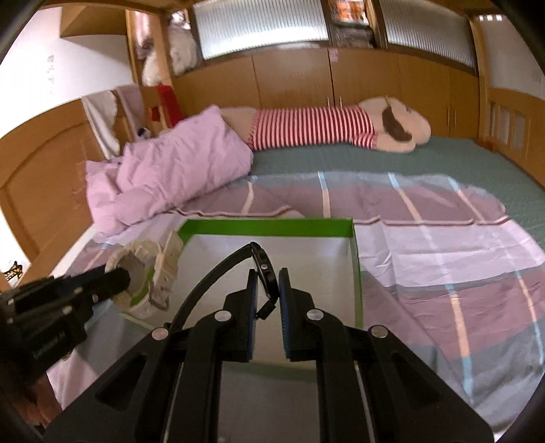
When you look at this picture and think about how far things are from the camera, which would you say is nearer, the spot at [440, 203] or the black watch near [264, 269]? The black watch near [264, 269].
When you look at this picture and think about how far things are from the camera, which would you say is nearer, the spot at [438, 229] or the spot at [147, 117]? The spot at [438, 229].
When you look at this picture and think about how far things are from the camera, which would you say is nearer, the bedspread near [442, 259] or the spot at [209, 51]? The bedspread near [442, 259].
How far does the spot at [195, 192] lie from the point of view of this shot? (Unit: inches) 21.6 in.
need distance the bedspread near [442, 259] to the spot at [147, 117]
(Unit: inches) 44.1 in.
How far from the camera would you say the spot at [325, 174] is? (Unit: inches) 22.3 in.
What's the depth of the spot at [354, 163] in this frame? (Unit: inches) 24.2 in.
